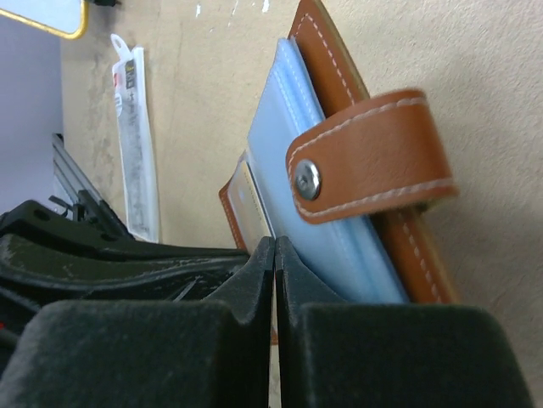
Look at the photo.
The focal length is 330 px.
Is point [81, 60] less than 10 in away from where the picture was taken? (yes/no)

No

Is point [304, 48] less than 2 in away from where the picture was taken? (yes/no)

No

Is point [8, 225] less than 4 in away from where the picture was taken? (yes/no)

No

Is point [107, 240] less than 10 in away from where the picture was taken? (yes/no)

Yes

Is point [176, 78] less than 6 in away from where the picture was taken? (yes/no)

No

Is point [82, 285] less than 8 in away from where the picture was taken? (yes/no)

Yes

